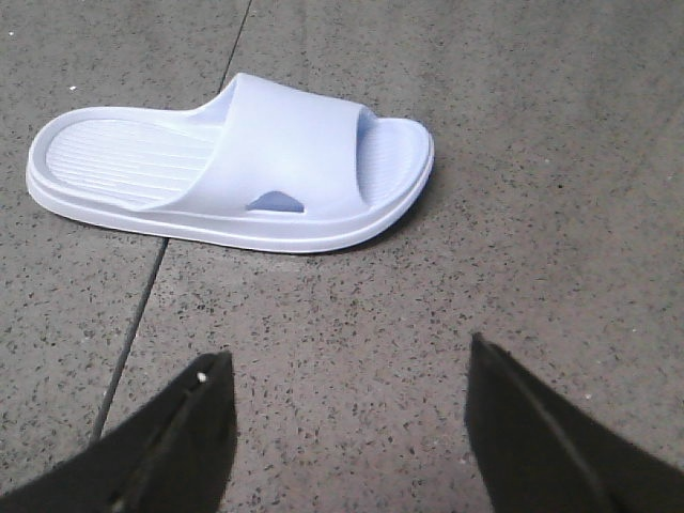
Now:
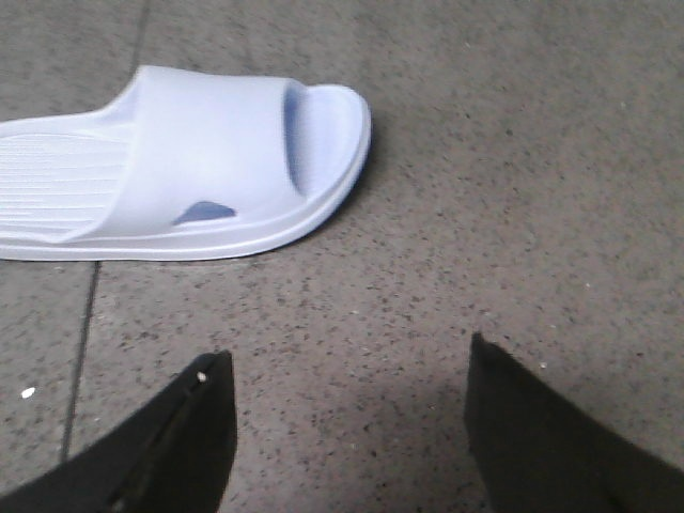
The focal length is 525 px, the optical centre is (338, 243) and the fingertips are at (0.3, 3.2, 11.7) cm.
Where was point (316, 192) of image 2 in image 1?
[378, 204]
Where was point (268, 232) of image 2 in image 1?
[330, 232]
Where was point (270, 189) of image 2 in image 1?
[338, 191]
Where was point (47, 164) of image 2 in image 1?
[136, 147]
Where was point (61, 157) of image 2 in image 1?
[150, 144]
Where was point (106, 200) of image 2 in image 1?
[185, 185]
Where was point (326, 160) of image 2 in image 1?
[389, 180]
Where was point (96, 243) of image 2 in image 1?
[171, 217]
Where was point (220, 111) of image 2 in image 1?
[302, 118]
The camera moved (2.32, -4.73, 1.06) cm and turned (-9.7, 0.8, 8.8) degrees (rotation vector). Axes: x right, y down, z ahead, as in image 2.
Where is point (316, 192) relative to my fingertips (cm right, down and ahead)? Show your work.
In image 1: (378, 204)
Lens distortion: small
Without the rotation = (378, 204) rotated by (9.7, -0.8, -8.8) degrees = (358, 108)
Parallax in y = 108 - 192 = -84 px
Pixels from centre = 108 - 243 = -135 px
Depth = (focal length * move down - pixels from centre * move ahead) / parallax = (525 * (-4.73) - (-135) * 1.06) / (-84) = (-2483.25 - (-143.1)) / (-84) = -2340.15 / (-84) = 27.9 cm
Right of the camera = (x - centre x) * depth / focal length = (316 - 338) * 27.9 / 525 = -1.2 cm
Down from the camera = (y - centre y) * depth / focal length = (192 - 243) * 27.9 / 525 = -2.7 cm
Offset = (right, down, depth) - fingertips = (-1.2, -2.7, 27.9) - (0.3, 3.2, 11.7) = (-1.5, -5.9, 16.2) cm
Between the fingers? no
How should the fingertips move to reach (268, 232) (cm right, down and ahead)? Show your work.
In image 1: (330, 232)
Lens distortion: small
Without the rotation = (330, 232) rotated by (9.7, -0.8, -8.8) degrees = (314, 144)
Parallax in y = 144 - 232 = -88 px
Pixels from centre = 144 - 243 = -99 px
Depth = (focal length * move down - pixels from centre * move ahead) / parallax = (525 * (-4.73) - (-99) * 1.06) / (-88) = (-2483.25 - (-104.94)) / (-88) = -2378.31 / (-88) = 27.0 cm
Right of the camera = (x - centre x) * depth / focal length = (268 - 338) * 27.0 / 525 = -3.6 cm
Down from the camera = (y - centre y) * depth / focal length = (232 - 243) * 27.0 / 525 = -0.6 cm
Offset = (right, down, depth) - fingertips = (-3.6, -0.6, 27.0) - (0.3, 3.2, 11.7) = (-3.9, -3.8, 15.3) cm
Between the fingers? no
